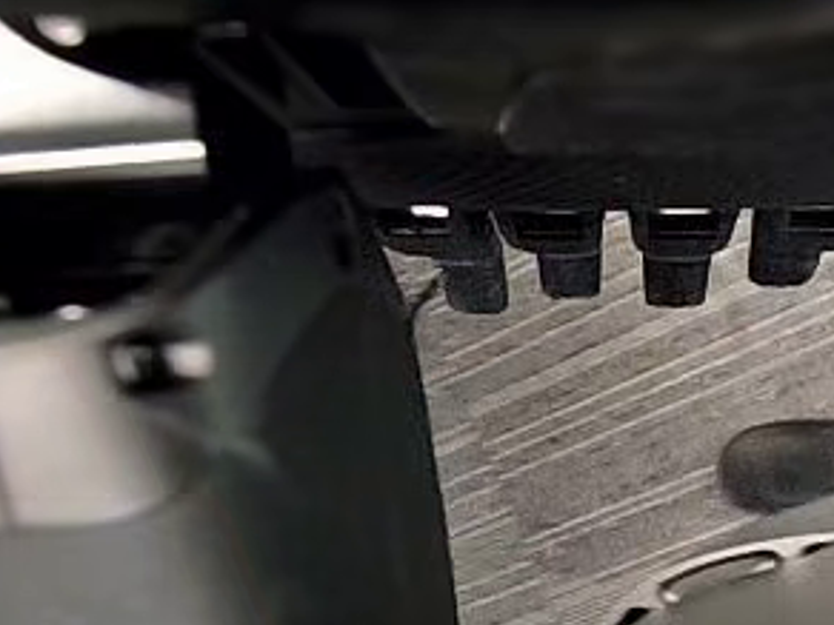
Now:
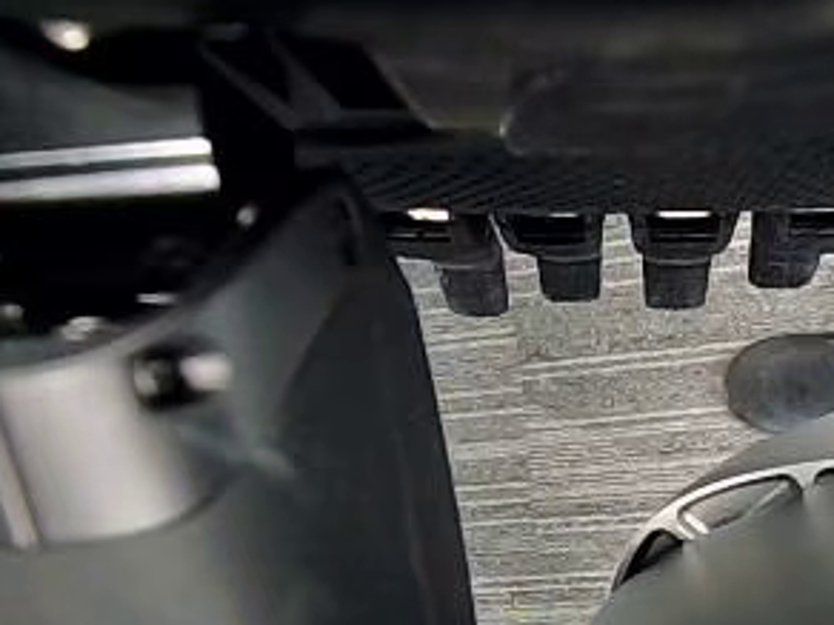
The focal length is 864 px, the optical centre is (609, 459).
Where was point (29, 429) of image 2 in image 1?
moved
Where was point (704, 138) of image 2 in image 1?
on the gripper
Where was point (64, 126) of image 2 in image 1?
moved
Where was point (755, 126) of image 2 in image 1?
on the gripper
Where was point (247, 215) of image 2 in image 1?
on the gripper
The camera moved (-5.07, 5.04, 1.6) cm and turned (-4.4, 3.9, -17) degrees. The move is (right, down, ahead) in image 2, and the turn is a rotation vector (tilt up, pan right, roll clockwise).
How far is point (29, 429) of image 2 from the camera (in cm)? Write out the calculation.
Same point in image 1: it moved, so can't triangulate
Estimated depth ≈ 4.2 cm
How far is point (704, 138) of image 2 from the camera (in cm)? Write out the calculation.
Same point in image 1: it moves with the camera, so can't triangulate
Estimated depth ≈ 6.4 cm
